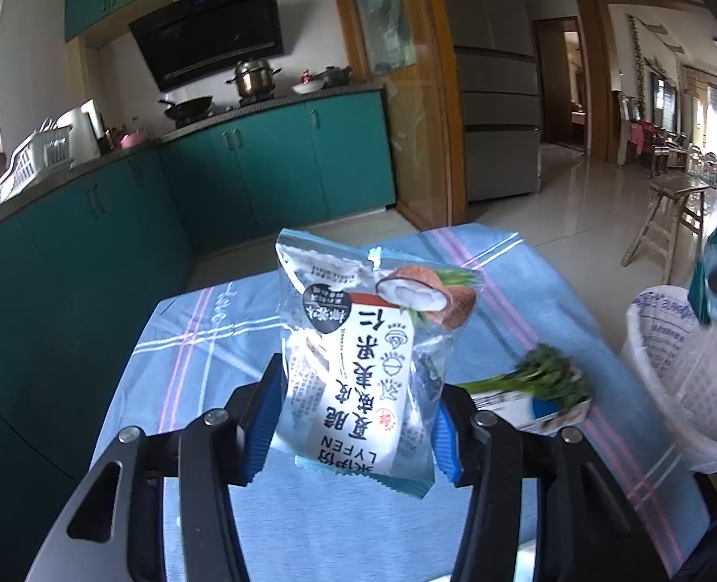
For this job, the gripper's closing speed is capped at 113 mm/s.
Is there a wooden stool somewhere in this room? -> Yes, on the right side.
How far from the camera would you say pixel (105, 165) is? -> Approximately 0.76m
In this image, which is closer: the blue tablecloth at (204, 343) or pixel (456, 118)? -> The blue tablecloth at (204, 343)
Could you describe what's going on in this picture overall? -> A two-jawed gripper is holding a snack packet over a cloth-covered table, with some leafy greens lying nearby. Behind it is a home kitchen with cookware on the counter, and a tiled hallway leads off to the right.
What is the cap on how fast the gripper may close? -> The gripper's closing speed is capped at 113 mm/s.
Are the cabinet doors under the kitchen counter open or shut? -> The visible cabinet doors under the counter are shut.
